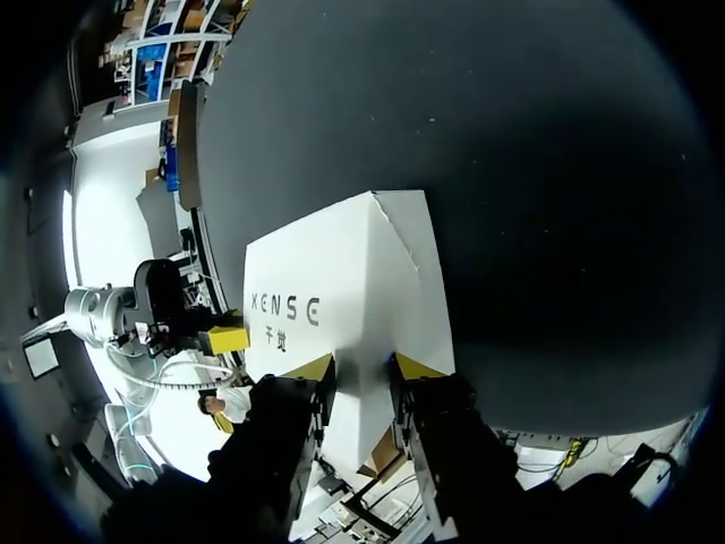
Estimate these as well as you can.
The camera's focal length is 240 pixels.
which one is more distant the point at <358, 384> or the point at <348, 68>
=> the point at <348, 68>
please estimate depth for the point at <381, 363>
Round it.
=> 0.10 m
Compute the depth of the point at <378, 118> in camera coordinates. Round it.
=> 0.13 m
is the point at <262, 223> more distant from the lens than the point at <474, 257>
Yes or no?
=> yes
Between the point at <381, 363> and the point at <348, 68>, what's the distance? Round it.
=> 0.20 m
the camera and the point at <459, 222> more than 0.1 m apart? Yes or no?
=> yes
